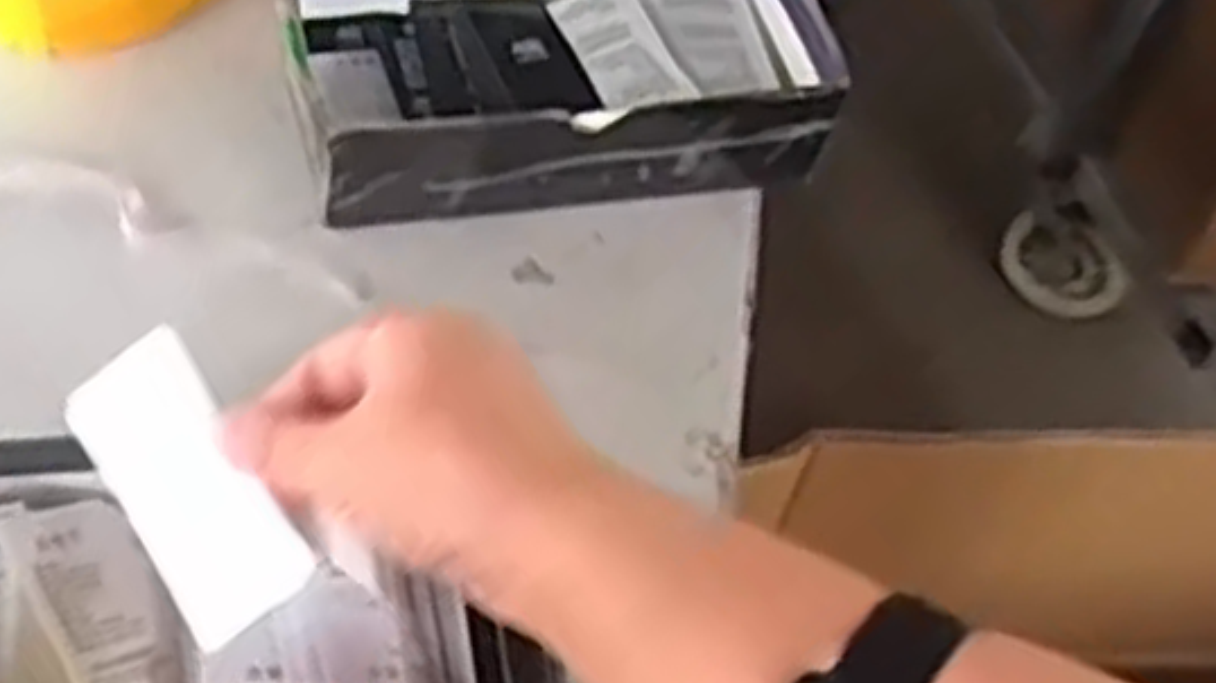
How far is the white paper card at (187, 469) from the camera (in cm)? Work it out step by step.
Edge pixels: (107, 362), (267, 616)
True span ~ 9.3 cm
Apparent span = sqrt((267 - 107)**2 + (616 - 362)**2) = 300 px
Focal length ~ 1600 px
Distance = focal length * true span / apparent span = 1600 * 9.3 / 300 = 49.6 cm
